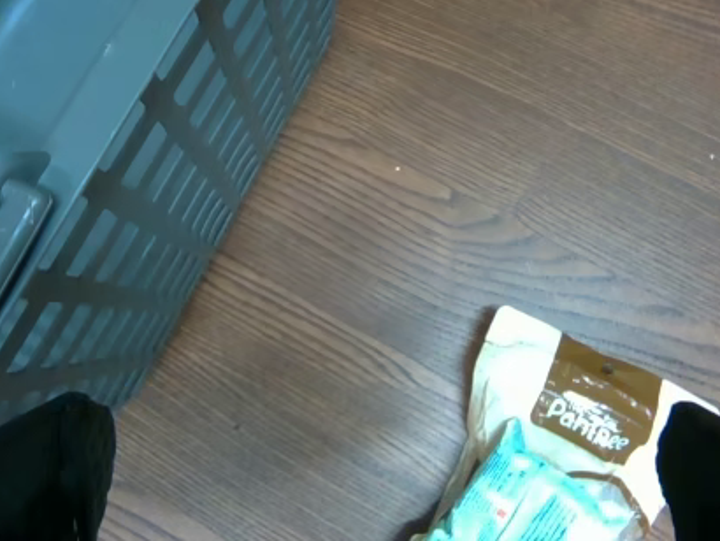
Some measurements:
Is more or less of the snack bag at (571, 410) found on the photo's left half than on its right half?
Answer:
less
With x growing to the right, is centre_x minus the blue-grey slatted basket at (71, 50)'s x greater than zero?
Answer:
yes
